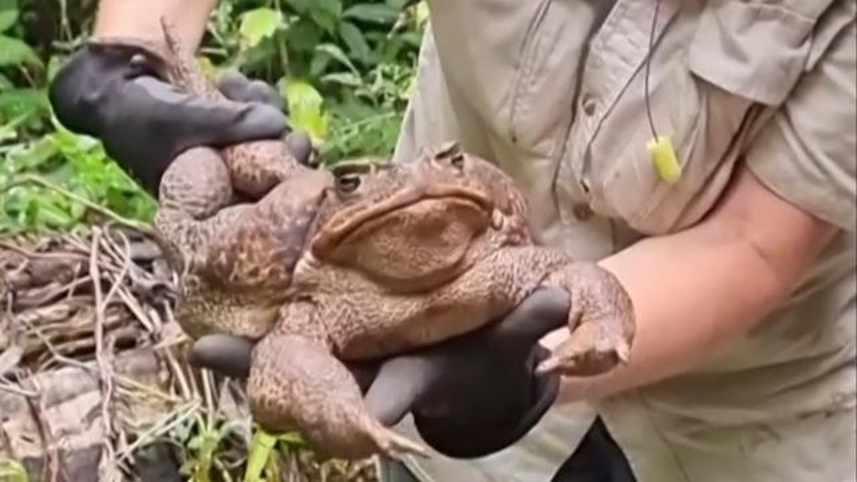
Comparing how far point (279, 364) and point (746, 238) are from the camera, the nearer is point (279, 364).
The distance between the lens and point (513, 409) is 1.77m.
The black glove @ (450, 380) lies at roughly 1.71m from the camera.
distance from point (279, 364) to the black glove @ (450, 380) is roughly 0.11m
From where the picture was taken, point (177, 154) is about 1.85m away.
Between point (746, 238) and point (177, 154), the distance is 0.35m.
